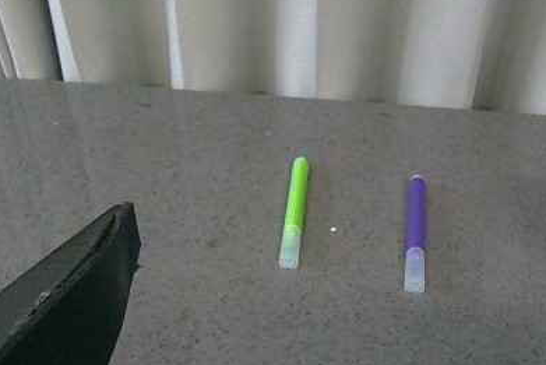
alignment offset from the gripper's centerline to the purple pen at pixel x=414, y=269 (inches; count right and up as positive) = (3, -10)
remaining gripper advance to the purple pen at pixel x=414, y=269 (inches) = 10
